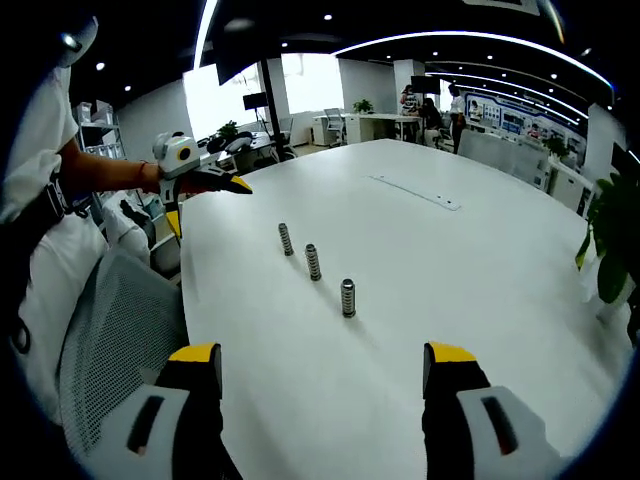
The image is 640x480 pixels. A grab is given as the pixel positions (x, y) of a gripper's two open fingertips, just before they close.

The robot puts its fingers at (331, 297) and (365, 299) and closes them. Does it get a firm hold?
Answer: Yes

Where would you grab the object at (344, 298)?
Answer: [[338, 292], [358, 308]]

